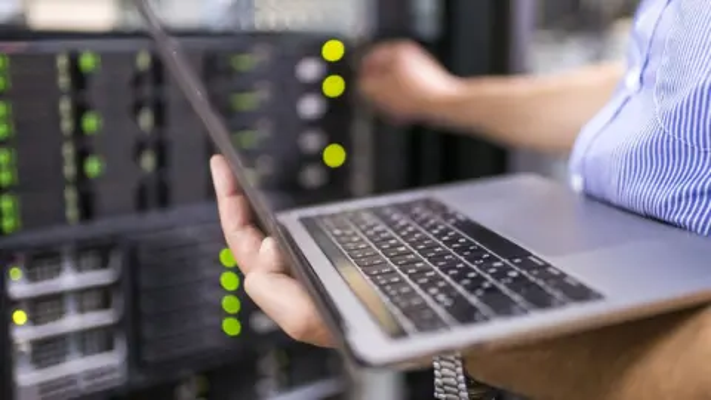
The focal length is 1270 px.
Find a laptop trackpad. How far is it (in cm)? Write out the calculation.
Position in the image: (556, 222)
Edge pixels: (446, 200), (656, 233)
Apparent span = sqrt((656 - 446)^2 + (233 - 200)^2) = 213 px
Actual span ≈ 13.8 cm
Distance = focal length * actual span / apparent span = 1270 * 13.8 / 213 = 82.3 cm
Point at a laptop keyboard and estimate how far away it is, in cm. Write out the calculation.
Position in the image: (448, 267)
Edge pixels: (317, 220), (599, 297)
Apparent span = sqrt((599 - 317)^2 + (297 - 220)^2) = 292 px
Actual span ≈ 16.8 cm
Distance = focal length * actual span / apparent span = 1270 * 16.8 / 292 = 73.1 cm
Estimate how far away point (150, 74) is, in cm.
100.9
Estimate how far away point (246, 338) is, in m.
1.049
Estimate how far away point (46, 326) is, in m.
0.946
